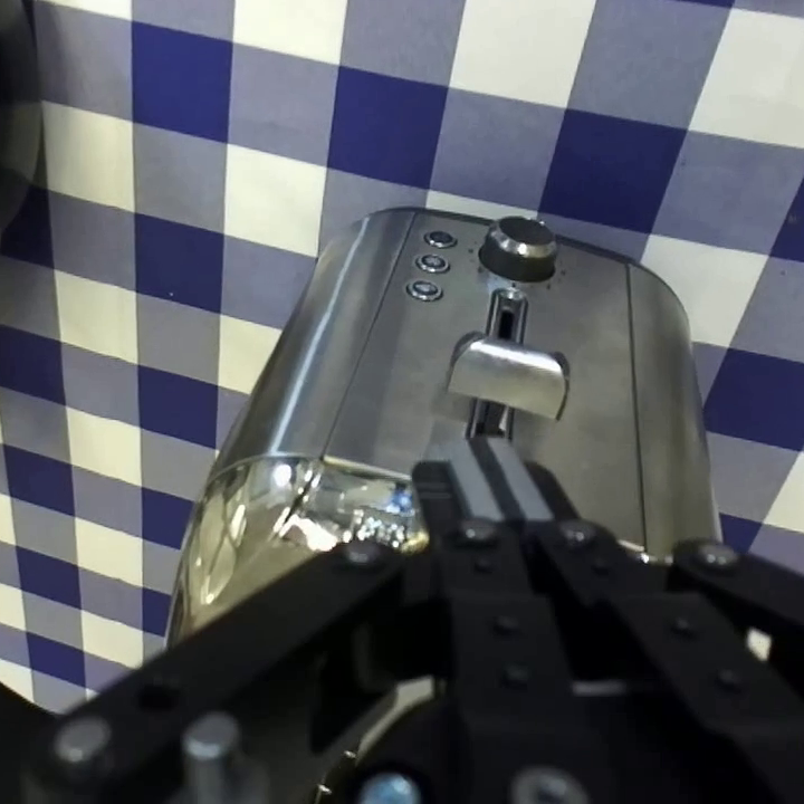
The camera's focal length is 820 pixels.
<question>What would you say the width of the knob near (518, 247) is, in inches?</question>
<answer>~1.0 in</answer>
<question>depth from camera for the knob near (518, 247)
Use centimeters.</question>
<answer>~28.0 cm</answer>
